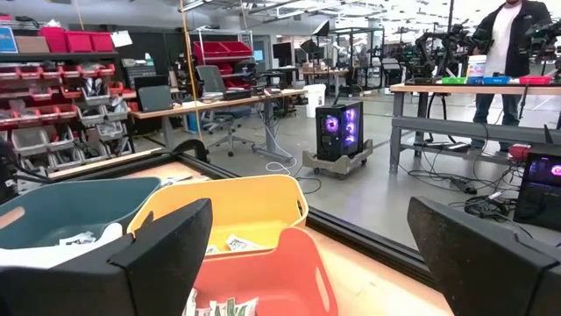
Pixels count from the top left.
From the viewpoint of this photo, the point at x=181, y=189 is 0.42 metres away.
For the point at x=348, y=46 versus the point at x=509, y=241, the deeper object is the point at x=348, y=46.
The distance from the point at x=317, y=214 to the point at x=181, y=189 is 0.22 metres.
The camera is separated from the point at x=521, y=60 by 2.06 metres.
In camera coordinates, the point at x=122, y=106 has a depth of 2.39 metres.
The camera's distance to the point at x=317, y=214 comes out to 0.47 metres.
